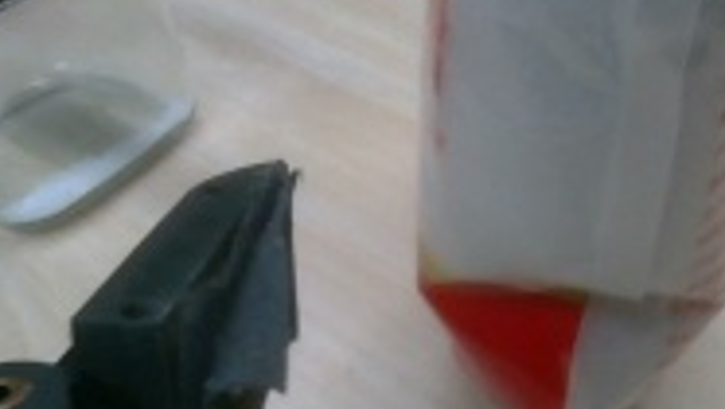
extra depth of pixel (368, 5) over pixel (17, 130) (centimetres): 8.9
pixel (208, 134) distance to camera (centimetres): 27.5
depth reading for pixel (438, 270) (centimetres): 14.4
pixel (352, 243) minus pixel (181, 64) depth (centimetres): -3.5
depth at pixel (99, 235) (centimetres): 24.7
